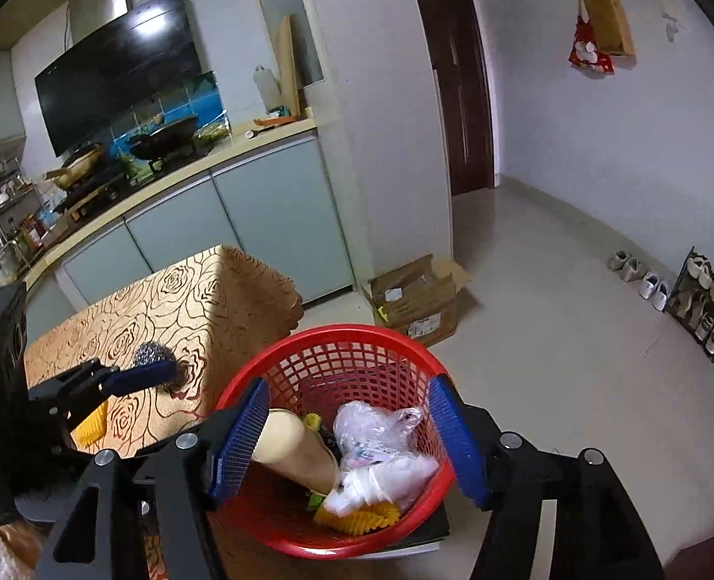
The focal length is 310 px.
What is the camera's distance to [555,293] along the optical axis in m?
1.144

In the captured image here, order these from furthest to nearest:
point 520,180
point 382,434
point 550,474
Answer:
point 520,180
point 382,434
point 550,474

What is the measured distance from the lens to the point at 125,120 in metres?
0.997

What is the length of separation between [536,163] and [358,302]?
59.66 inches

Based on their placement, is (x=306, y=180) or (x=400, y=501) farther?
(x=306, y=180)

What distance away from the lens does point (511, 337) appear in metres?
1.030

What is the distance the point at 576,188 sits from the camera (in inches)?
55.91

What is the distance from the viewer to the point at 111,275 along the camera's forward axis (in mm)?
895

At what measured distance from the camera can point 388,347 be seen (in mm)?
274

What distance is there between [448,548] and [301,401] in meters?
0.644

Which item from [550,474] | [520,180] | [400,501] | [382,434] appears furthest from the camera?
[520,180]

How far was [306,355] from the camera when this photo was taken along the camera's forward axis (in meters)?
0.298

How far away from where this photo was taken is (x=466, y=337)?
1.080 meters

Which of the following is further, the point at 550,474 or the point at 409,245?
the point at 409,245

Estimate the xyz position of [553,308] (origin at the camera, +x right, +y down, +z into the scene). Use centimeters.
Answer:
(82.1, 6.7, 108.4)

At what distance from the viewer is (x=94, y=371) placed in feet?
0.514

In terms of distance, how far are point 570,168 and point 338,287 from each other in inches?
61.17

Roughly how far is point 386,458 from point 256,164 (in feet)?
3.197

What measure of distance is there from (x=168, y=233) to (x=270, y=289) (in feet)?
2.082

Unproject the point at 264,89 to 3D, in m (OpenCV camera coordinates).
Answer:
(-0.429, -0.958, 1.177)

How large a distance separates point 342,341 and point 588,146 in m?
1.807

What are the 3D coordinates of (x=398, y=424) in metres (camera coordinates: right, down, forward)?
(0.040, 0.126, 0.266)

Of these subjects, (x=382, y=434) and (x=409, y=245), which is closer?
(x=382, y=434)
